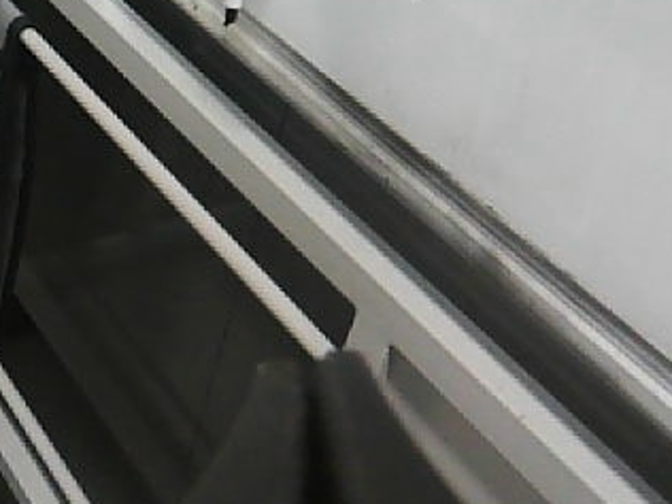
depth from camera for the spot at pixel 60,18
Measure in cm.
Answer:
Somewhere near 56.4 cm.
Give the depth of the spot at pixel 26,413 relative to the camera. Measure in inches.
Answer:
It's about 28.7 in away.
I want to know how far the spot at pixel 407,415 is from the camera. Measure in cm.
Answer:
Maybe 41.2 cm.
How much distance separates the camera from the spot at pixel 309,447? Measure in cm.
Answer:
9.3 cm, roughly.
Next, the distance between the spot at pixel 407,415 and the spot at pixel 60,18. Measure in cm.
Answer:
My estimate is 30.3 cm.
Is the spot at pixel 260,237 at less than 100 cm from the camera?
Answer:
yes
